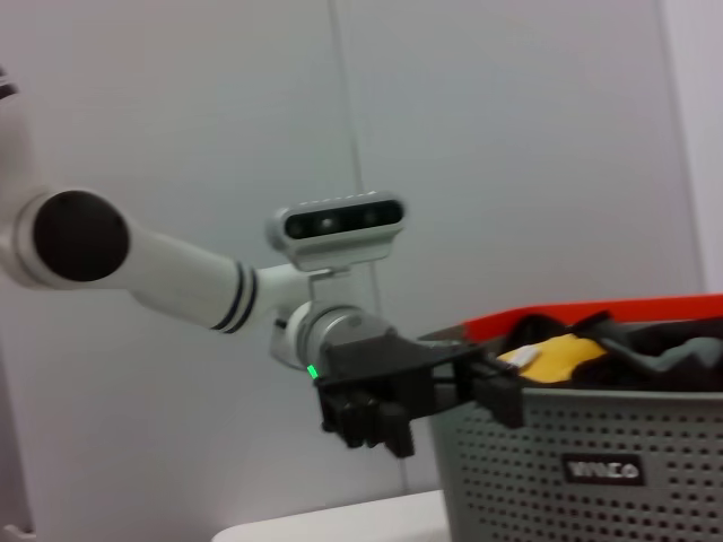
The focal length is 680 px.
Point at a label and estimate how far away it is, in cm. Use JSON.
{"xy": [595, 469], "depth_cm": 47.7}
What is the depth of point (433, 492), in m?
0.78
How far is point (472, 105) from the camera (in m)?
0.79
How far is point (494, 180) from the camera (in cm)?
79.6
